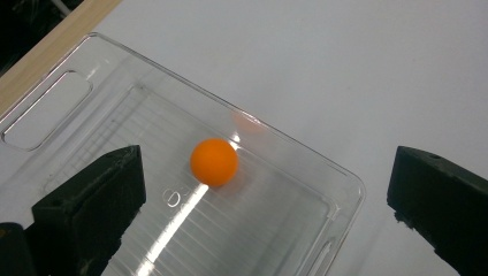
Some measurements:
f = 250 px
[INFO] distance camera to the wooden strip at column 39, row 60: 354mm
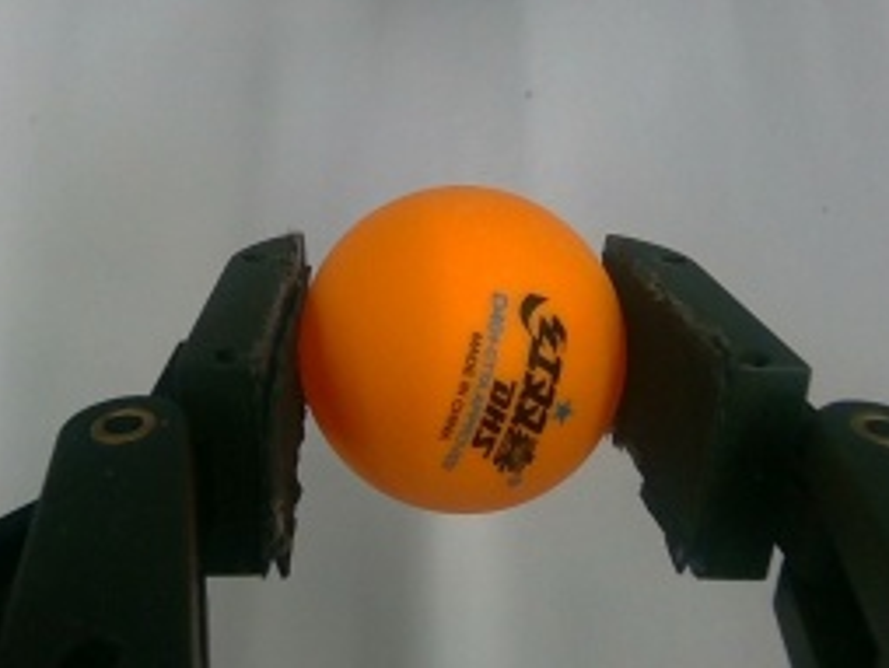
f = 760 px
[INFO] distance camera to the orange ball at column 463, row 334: 69mm
